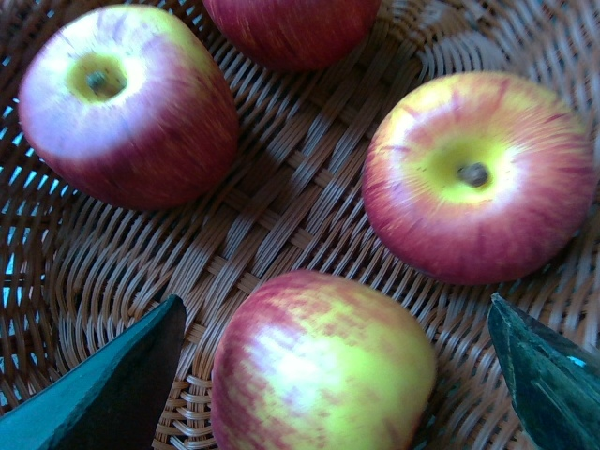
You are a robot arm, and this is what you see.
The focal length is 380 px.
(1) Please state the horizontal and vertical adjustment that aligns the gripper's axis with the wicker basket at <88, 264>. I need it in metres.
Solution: 0.102 m to the left, then 0.026 m down
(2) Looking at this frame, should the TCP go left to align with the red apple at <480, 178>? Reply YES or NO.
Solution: NO
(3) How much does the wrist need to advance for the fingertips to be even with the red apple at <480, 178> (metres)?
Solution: approx. 0.024 m
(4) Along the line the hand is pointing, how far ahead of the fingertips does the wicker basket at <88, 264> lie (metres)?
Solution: approx. 0.058 m
